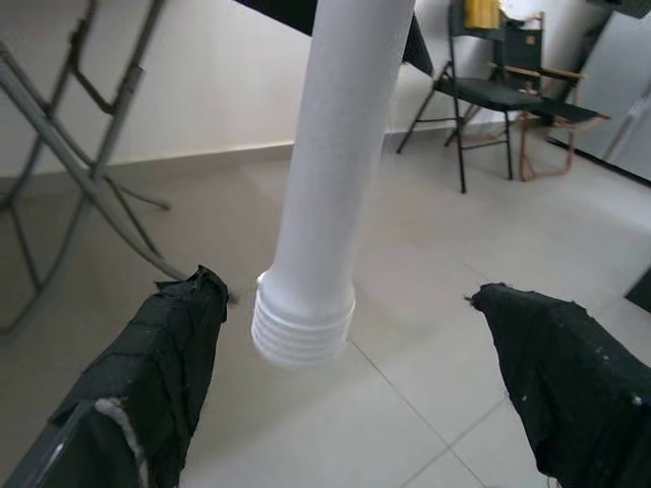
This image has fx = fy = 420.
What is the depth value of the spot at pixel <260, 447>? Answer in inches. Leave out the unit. 30.5
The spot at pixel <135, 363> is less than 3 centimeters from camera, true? no
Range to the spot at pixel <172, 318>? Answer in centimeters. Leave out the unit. 7.5
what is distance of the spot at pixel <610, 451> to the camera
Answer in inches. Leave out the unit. 2.4
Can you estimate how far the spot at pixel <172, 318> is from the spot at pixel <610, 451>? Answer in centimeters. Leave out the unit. 7.4
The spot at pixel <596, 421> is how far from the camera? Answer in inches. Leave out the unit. 2.5
